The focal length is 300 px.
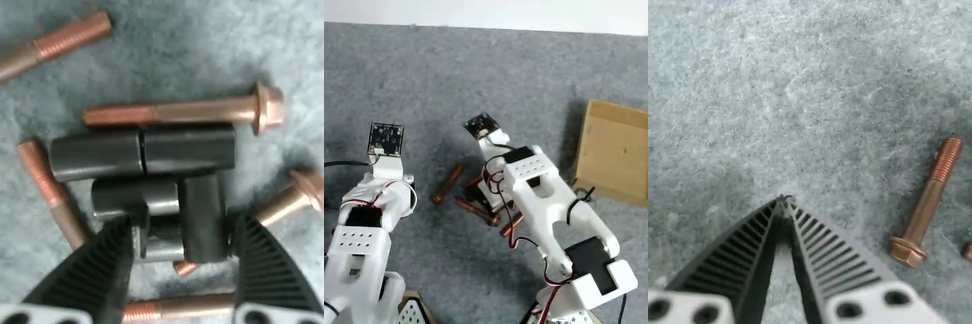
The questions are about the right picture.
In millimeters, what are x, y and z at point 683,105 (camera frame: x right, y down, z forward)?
(-78, -35, 184)

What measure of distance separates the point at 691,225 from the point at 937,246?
13.2cm

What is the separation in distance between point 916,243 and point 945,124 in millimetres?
70

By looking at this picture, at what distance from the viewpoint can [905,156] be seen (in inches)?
6.78

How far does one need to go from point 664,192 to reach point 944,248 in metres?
0.155

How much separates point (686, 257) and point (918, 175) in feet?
0.439

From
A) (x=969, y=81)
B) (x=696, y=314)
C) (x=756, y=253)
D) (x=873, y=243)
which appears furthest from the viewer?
(x=969, y=81)

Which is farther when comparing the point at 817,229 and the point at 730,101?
the point at 730,101

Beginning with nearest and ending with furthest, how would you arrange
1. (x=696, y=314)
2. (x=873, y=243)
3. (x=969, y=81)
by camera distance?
1. (x=696, y=314)
2. (x=873, y=243)
3. (x=969, y=81)

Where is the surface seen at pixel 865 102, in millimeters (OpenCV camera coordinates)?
(33, -35, 180)

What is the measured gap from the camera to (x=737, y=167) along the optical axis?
17.3 centimetres

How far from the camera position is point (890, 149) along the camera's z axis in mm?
173

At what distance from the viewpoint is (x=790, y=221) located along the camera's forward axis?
0.120m

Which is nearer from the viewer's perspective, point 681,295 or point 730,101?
point 681,295

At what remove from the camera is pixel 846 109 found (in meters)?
0.180

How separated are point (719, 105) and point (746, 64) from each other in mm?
31

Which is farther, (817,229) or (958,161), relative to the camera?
(958,161)

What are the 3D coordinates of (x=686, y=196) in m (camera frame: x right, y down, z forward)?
(-0.070, 0.020, 0.170)

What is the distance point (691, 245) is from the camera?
0.164 meters

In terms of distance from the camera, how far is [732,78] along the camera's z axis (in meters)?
0.187

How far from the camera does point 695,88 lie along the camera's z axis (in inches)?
7.34

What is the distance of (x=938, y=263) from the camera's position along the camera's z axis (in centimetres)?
15.9

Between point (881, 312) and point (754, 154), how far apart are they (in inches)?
4.78
